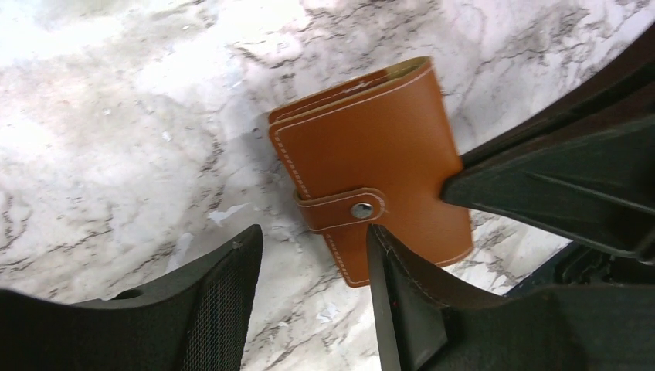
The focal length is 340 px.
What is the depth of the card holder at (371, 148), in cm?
15.6
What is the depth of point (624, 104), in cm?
12.0
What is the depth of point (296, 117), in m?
0.140
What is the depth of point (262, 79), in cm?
16.0
